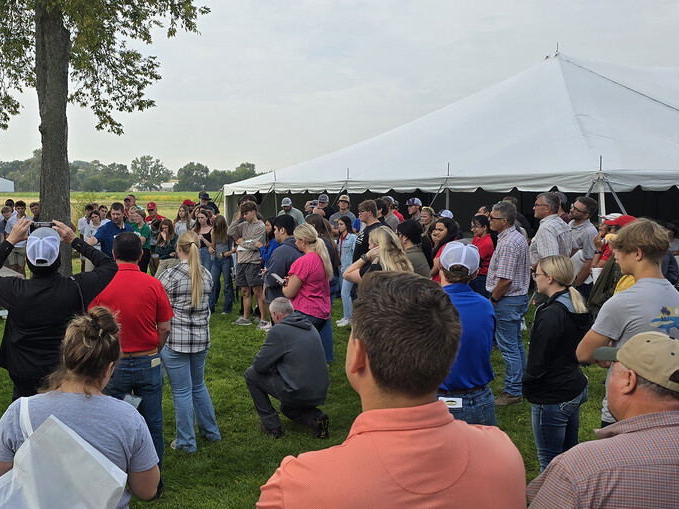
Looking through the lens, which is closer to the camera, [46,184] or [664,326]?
[664,326]

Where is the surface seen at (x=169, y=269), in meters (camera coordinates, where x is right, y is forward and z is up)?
(-1.39, 5.26, -0.12)

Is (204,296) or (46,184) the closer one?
(204,296)

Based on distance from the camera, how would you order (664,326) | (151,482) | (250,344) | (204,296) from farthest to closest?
1. (250,344)
2. (204,296)
3. (664,326)
4. (151,482)

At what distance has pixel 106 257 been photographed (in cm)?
401

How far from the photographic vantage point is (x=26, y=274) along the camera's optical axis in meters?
14.3

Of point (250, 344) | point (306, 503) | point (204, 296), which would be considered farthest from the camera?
point (250, 344)

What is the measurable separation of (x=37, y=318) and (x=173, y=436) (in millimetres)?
2254

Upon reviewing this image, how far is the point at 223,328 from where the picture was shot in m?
9.66

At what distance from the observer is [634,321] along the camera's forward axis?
367 cm

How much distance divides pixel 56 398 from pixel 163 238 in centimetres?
835

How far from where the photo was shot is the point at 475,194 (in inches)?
808

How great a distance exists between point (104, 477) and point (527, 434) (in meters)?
4.55

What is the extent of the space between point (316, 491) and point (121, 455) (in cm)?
132

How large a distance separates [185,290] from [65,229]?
4.56 ft

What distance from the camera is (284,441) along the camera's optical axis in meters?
5.57

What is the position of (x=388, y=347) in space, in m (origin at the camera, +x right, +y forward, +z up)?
(0.11, 1.56, -0.22)

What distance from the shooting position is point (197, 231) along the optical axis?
10.8 metres

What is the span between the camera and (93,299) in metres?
4.03

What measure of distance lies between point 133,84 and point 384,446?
1381 centimetres

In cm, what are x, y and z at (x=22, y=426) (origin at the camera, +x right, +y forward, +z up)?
(-117, 232, -64)

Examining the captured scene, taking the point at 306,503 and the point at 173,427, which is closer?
the point at 306,503

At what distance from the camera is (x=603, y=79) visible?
16470 millimetres
